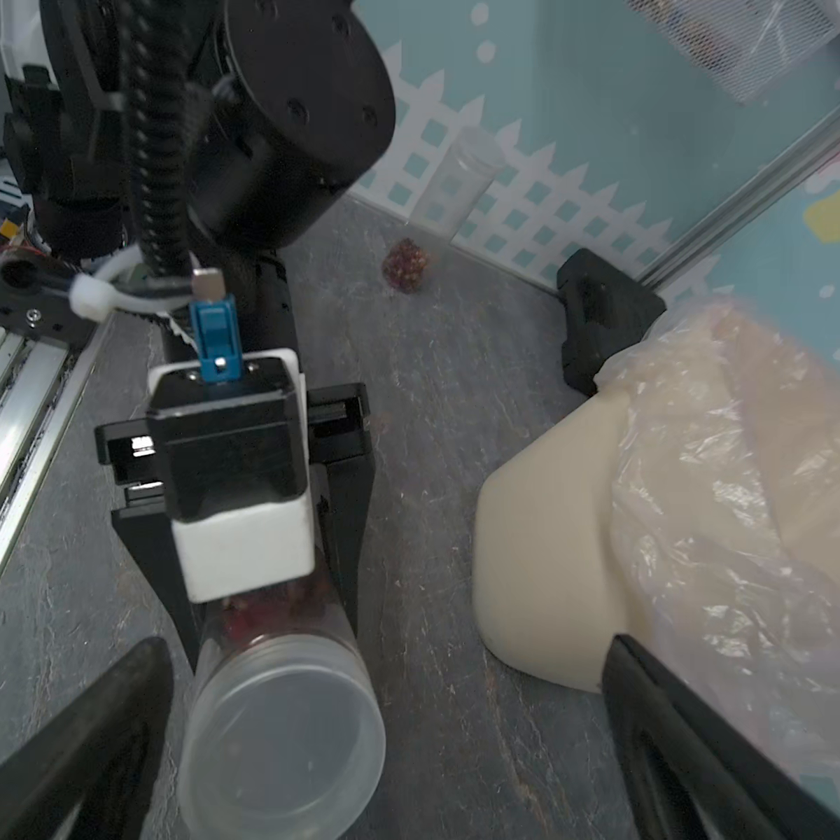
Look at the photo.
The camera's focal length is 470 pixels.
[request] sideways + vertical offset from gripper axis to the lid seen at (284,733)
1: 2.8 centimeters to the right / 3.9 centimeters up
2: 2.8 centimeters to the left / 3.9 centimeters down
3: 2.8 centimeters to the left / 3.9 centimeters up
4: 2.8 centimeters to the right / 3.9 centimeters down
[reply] 2
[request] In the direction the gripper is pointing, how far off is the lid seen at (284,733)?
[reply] 1.2 centimeters
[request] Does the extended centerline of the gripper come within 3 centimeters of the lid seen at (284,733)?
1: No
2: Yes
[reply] 1
